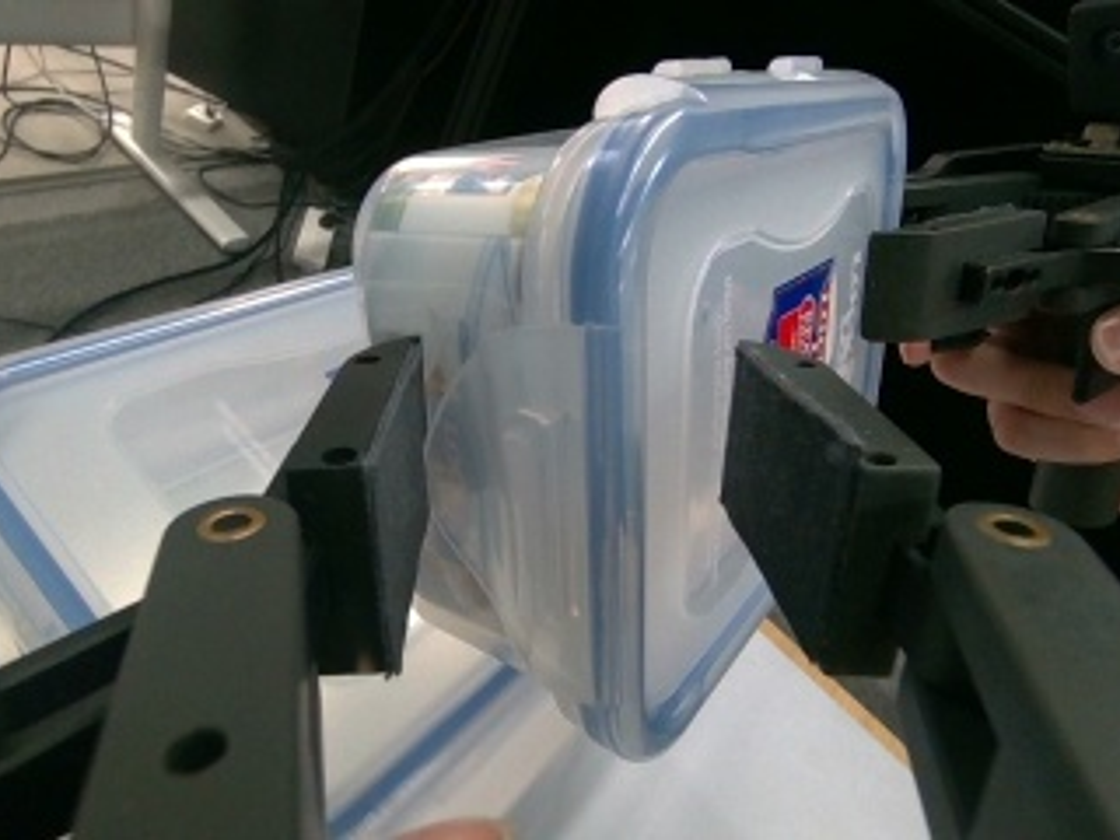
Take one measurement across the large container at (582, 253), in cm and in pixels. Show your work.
Actual span ≈ 11.0 cm
Edge pixels: (630, 78), (630, 757)
Span in the image = 757 − 78 = 679 px
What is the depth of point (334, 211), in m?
1.829
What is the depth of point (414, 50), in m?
1.531
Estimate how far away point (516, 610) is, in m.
0.129
